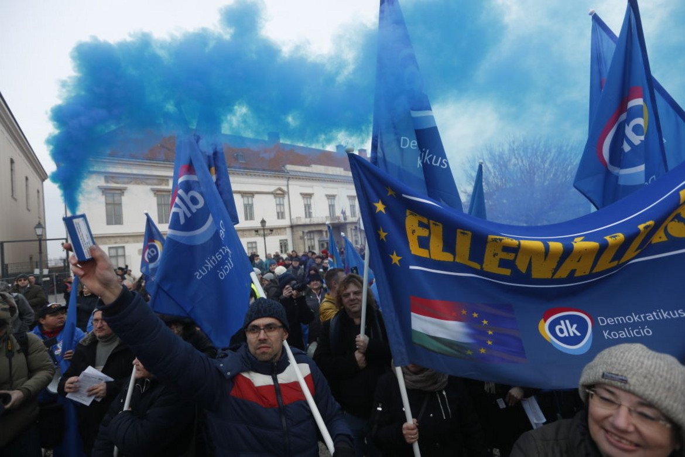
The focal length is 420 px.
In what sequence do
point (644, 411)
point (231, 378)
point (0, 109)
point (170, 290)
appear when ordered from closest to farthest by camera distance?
point (644, 411)
point (231, 378)
point (170, 290)
point (0, 109)

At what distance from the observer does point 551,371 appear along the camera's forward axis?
2.43 metres

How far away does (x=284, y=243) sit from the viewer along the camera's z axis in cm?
4397

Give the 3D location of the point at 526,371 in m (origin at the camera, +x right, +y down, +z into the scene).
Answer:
(1.06, 0.82, 2.45)

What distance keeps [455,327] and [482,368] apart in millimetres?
276

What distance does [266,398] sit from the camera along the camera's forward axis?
7.57ft

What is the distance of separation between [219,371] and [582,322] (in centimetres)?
210

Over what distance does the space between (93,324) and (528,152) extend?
26.6 metres

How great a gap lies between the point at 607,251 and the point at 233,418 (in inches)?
92.4

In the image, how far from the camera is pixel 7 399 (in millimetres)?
3113

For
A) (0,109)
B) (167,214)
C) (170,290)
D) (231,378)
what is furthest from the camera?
(167,214)

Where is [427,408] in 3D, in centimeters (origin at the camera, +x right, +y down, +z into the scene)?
(56, 120, 283)

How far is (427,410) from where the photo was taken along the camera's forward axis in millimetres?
2826

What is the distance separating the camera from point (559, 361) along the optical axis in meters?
2.44

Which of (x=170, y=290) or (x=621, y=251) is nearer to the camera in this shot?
(x=621, y=251)

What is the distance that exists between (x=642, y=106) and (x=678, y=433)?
3125mm

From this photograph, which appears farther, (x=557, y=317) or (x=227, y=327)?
(x=227, y=327)

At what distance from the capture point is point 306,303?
20.1 feet

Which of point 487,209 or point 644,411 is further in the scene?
point 487,209

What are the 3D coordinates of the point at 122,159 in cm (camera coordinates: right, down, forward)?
(-414, -130, 798)

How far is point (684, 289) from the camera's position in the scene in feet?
7.98

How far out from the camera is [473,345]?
254cm

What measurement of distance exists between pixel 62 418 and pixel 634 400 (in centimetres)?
427
